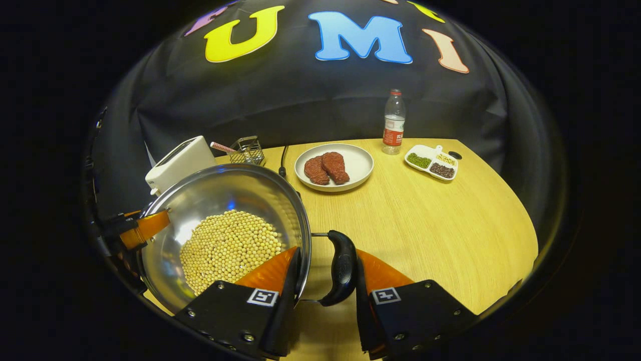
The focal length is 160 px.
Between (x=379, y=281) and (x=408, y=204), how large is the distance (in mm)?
272

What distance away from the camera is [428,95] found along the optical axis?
0.410 m

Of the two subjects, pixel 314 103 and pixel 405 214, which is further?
pixel 314 103

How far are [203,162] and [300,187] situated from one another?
0.934ft

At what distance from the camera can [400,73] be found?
0.375 metres

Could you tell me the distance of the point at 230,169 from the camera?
21.2 centimetres

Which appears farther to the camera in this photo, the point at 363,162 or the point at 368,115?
the point at 368,115

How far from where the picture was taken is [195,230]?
19.7 centimetres

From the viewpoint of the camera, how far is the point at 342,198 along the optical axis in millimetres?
347

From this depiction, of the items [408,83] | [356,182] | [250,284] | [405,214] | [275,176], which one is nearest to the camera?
[250,284]

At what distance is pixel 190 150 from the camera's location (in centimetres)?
29.4

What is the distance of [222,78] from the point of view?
0.351 metres

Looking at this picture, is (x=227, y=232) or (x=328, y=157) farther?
(x=328, y=157)

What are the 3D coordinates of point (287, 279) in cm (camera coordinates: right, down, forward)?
(-2.1, 6.8, 8.4)

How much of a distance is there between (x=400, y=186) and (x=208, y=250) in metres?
0.410

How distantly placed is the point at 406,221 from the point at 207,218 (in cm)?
36.2

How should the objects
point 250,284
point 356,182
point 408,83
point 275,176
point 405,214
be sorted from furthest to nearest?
1. point 408,83
2. point 356,182
3. point 405,214
4. point 275,176
5. point 250,284

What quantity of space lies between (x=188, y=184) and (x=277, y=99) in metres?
0.414

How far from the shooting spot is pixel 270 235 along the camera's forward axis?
19.5cm

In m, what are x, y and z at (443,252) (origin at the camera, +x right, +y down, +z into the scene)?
(0.219, 0.139, 0.198)

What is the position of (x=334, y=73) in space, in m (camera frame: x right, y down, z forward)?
(0.044, -0.400, 0.399)

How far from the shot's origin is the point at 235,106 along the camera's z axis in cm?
44.9

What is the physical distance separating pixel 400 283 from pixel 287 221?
5.76 inches
